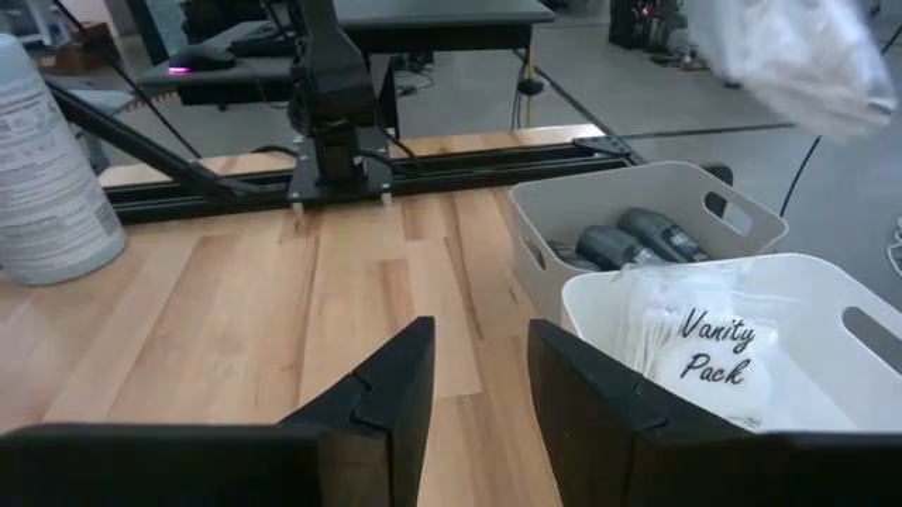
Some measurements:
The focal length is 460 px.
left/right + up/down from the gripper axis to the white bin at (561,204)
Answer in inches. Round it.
4 in to the right, 2 in down
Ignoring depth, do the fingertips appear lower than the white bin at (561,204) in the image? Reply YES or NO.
YES
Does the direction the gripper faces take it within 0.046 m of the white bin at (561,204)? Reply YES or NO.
NO
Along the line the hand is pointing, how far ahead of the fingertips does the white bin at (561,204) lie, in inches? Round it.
13 in
